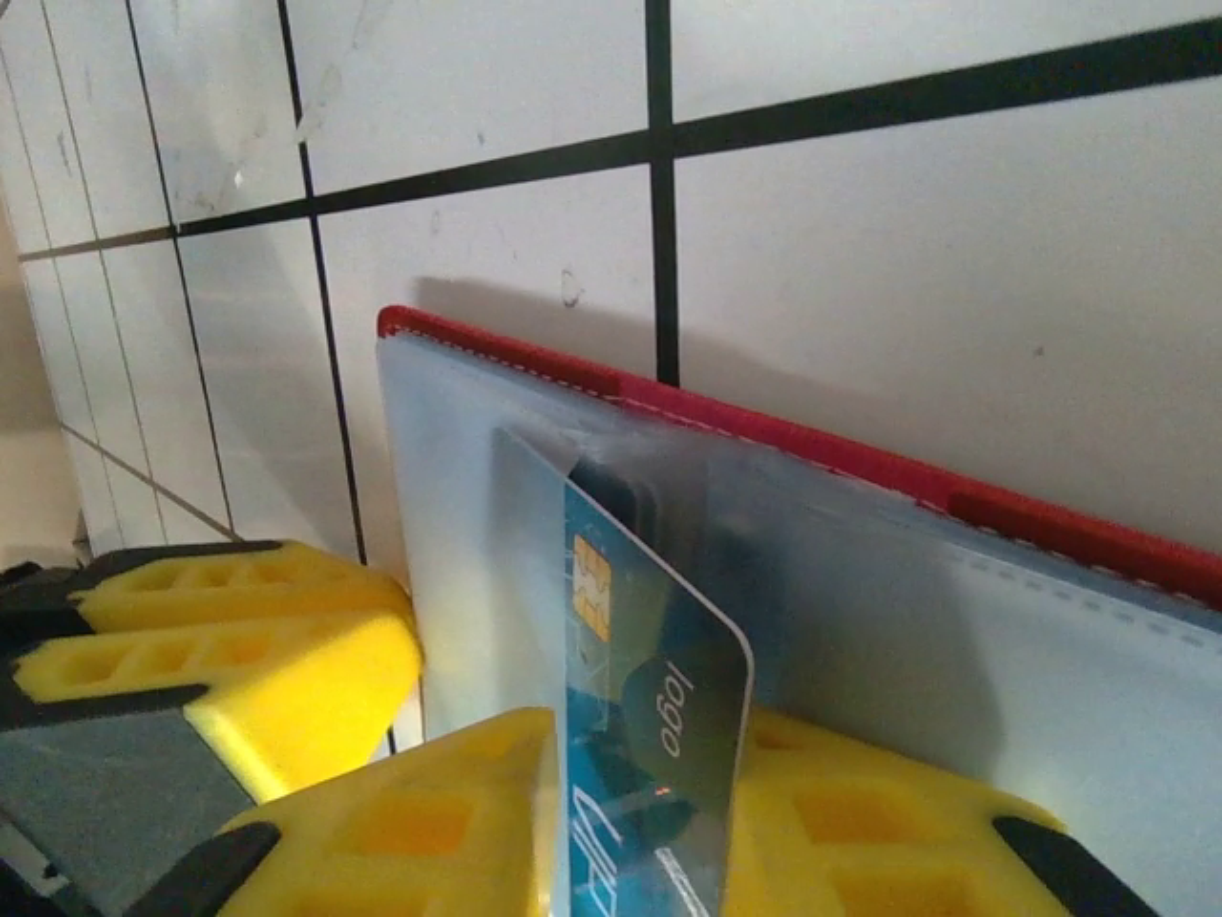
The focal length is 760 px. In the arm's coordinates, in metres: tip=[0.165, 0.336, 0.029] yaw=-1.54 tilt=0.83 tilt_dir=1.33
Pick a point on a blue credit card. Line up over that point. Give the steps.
Blue credit card: at (659, 707)
Where the gripper would land: (627, 745)
Error right in the picture ≈ 0.011 m
Error up in the picture ≈ 0.013 m
Picture right, in the arm's axes = (cos(yaw), sin(yaw)) = (cos(-1.54), sin(-1.54)) = (0.031, -1.000)
Picture up, in the arm's axes = (-sin(yaw), cos(yaw)) = (1.000, 0.031)
Move = error right · picture right + error up · picture up = 0.011 · (0.031, -1.000) + 0.013 · (1.000, 0.031) = (0.013, -0.011) m
New position = tip + move = (0.165, 0.336) + (0.013, -0.011) = (0.178, 0.325) m
Length of the move = √(0.013² + (-0.011)²) = 0.017 m
Already lined up (within 0.02 m)? 0.017 < 0.02, so yes
